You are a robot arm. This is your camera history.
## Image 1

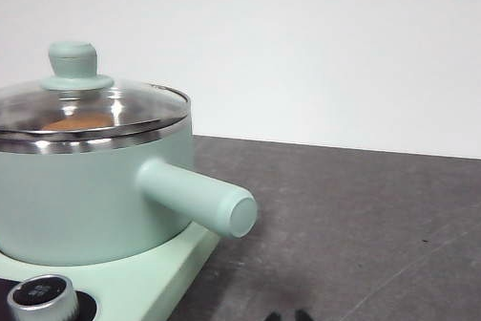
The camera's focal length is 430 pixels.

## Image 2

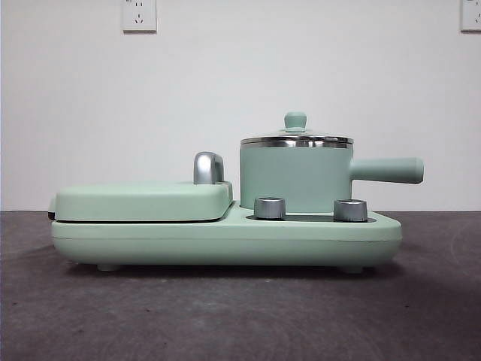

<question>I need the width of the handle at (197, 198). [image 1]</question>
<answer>That'd be about 28 mm.</answer>
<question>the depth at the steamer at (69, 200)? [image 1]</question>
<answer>It's roughly 271 mm from the lens.</answer>
